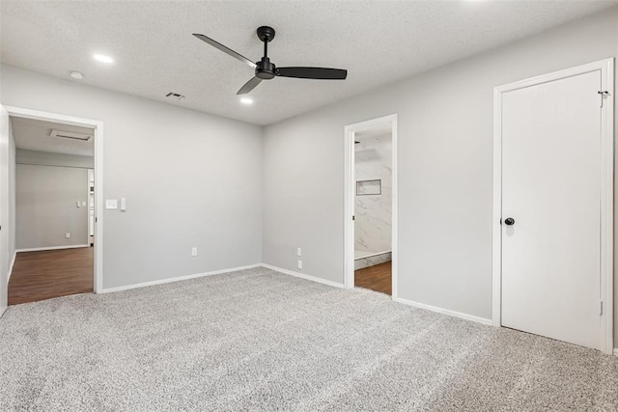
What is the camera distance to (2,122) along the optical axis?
2.93 meters

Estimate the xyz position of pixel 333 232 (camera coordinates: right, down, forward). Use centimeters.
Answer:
(33, 35, 413)

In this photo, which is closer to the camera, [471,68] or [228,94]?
[471,68]

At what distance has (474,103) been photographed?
2816 mm

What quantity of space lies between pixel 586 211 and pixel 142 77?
4.26 metres

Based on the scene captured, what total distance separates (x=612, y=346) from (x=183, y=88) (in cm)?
459

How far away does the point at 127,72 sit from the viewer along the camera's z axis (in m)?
3.20

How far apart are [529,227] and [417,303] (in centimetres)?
130

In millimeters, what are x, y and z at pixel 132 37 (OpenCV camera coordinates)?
(-1461, -1401, 2525)

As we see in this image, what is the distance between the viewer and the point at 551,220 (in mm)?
2393

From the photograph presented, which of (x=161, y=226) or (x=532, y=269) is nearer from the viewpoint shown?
(x=532, y=269)

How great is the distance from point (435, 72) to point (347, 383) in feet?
9.59

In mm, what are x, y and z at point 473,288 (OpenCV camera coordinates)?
(1519, 757, 2811)

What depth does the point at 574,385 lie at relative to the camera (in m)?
1.80

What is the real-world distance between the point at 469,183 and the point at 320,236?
6.87ft

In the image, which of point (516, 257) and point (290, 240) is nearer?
point (516, 257)

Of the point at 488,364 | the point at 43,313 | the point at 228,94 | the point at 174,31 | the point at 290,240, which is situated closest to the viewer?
the point at 488,364

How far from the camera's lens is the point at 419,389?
5.79 feet

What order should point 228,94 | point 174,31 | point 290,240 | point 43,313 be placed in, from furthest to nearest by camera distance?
1. point 290,240
2. point 228,94
3. point 43,313
4. point 174,31

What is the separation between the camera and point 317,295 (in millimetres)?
3617

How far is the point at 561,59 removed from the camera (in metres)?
2.36

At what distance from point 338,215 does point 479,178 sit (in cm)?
178

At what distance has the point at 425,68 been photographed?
3102mm
